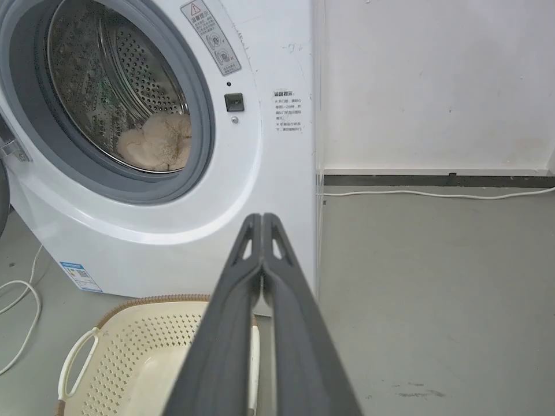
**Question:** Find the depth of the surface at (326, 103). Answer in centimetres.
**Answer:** 82.7 centimetres

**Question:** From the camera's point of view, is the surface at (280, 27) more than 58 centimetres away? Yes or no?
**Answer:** No

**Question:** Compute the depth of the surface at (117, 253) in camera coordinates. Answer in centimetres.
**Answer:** 55.5 centimetres

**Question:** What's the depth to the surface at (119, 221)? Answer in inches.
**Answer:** 20.4 inches

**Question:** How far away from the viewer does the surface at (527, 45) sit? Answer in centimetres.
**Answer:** 67.7 centimetres

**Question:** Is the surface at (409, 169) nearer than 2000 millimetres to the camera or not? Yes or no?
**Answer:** Yes

